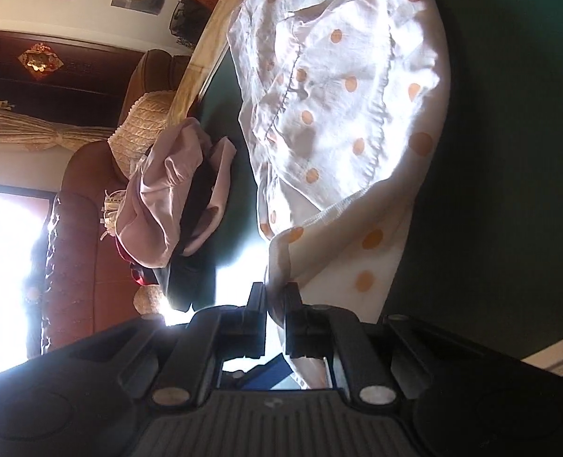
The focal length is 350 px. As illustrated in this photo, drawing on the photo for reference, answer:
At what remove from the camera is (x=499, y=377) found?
0.06 meters

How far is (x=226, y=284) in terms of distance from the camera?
446mm

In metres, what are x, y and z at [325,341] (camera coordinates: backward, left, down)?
(-0.093, -0.012, 0.031)

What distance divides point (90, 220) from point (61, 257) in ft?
0.84

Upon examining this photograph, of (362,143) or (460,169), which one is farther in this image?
(362,143)

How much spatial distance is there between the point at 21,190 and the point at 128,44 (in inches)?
53.43

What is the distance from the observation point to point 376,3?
0.708ft

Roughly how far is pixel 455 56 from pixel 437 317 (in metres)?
0.17

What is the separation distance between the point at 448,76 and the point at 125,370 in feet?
0.67

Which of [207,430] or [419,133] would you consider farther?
[419,133]

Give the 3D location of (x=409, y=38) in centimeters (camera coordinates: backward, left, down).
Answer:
(-18.9, -8.3, -12.0)

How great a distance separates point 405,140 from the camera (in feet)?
0.55

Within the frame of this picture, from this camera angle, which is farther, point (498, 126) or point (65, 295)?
point (65, 295)

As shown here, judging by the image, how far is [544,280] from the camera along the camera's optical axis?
0.447ft

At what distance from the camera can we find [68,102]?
2.56 metres

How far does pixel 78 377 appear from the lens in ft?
0.18

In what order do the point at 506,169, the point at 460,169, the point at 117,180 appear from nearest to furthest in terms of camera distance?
the point at 506,169
the point at 460,169
the point at 117,180

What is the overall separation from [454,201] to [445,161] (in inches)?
1.05

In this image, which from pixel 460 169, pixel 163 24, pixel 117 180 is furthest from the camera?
pixel 163 24

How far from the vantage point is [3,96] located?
2169 mm

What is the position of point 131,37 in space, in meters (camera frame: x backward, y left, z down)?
(-2.061, 1.066, -1.353)

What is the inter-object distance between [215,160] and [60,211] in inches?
63.60

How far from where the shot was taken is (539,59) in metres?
0.14
